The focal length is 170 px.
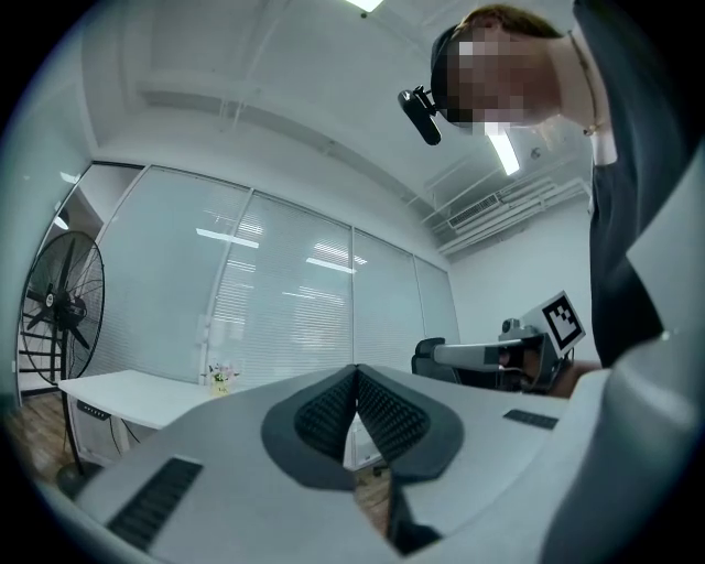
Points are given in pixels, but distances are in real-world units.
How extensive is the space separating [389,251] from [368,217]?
505 millimetres

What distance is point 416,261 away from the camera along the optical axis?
90.52 inches

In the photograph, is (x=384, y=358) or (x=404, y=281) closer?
(x=384, y=358)

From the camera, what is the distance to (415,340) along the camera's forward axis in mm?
1750

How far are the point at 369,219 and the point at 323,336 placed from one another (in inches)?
58.73

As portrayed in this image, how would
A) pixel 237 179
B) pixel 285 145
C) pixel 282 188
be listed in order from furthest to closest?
pixel 285 145
pixel 282 188
pixel 237 179

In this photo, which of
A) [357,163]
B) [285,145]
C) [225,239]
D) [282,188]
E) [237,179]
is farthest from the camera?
[357,163]

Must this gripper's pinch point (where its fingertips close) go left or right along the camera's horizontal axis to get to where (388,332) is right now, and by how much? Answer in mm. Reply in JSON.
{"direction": "right", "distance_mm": 328}

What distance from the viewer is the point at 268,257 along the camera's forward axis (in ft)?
3.857

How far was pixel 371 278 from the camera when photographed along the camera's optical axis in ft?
5.535

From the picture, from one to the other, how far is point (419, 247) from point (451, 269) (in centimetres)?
96.1

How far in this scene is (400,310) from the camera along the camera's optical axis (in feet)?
5.797

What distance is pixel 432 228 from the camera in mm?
3001

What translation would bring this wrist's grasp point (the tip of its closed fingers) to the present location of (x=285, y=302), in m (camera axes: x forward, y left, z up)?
(1.036, 0.501, -0.090)

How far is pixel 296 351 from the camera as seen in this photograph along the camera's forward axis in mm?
1069

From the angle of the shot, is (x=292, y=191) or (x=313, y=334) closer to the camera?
(x=313, y=334)

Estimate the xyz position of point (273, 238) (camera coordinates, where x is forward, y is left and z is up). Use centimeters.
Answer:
(124.6, 65.1, 36.0)

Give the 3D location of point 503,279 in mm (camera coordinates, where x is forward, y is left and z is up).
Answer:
(2112, -2389, 56)

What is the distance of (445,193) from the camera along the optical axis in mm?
2346

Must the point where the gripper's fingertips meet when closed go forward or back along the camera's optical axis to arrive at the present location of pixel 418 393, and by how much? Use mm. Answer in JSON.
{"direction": "back", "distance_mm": 43}

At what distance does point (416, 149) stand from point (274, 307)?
97.27 inches

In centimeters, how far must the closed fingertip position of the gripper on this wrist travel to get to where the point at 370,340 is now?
140.0

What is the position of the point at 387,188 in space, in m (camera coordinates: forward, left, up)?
(2.519, -0.553, 1.566)

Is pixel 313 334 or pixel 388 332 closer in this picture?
pixel 313 334

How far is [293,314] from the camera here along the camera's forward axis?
1.149 meters

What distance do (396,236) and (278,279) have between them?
1655 millimetres

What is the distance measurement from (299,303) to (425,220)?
2.586 m
